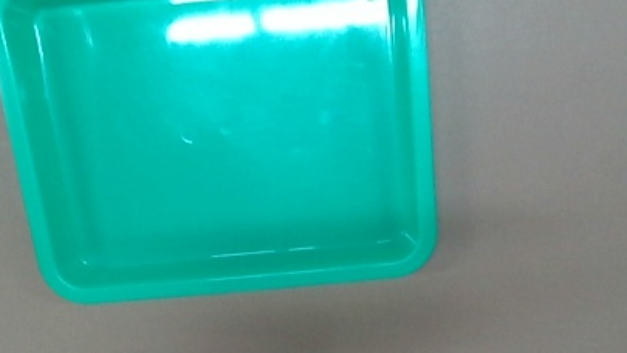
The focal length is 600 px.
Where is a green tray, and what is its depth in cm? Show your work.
Position in the image: (219, 107)
Edge pixels: (11, 141), (427, 101)
Size in pixels = sqrt((427 - 11)^2 + (141 - 101)^2) = 418 px
Physical size: about 32.9 cm
Distance from the camera = focal length * physical size / size in pixels = 600 * 32.9 / 418 = 47.2 cm
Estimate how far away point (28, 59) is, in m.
0.472
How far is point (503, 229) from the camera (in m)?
0.519
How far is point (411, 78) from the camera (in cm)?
45.8
